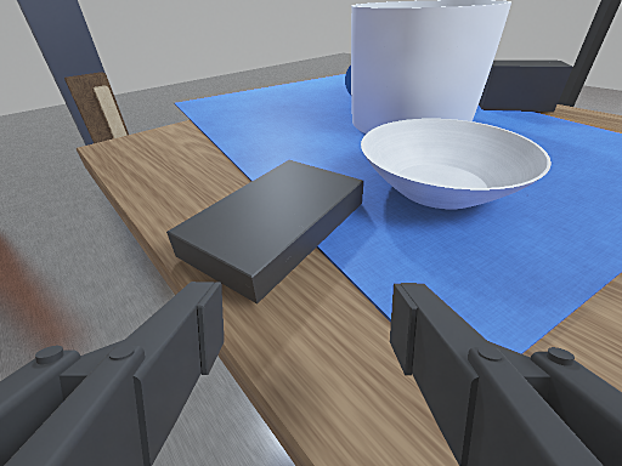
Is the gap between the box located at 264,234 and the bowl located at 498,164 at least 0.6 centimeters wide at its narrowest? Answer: yes
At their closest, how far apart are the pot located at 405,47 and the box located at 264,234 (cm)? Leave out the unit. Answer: 14.2
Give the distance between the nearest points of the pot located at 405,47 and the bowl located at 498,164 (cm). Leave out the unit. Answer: 2.9
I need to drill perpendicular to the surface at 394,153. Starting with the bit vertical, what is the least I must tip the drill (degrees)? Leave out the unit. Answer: 44
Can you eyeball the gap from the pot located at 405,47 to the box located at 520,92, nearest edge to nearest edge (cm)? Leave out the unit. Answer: 4.0
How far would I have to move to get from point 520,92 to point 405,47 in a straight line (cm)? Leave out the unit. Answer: 23.1
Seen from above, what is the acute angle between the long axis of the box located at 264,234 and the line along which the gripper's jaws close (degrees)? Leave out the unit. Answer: 55
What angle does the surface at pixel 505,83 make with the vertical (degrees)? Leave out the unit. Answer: 0
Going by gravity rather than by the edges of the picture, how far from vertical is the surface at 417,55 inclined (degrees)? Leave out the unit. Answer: 2
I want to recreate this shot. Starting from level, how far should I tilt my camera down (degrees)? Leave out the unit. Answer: 37
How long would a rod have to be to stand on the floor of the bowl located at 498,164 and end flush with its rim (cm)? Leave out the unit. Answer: 3.5
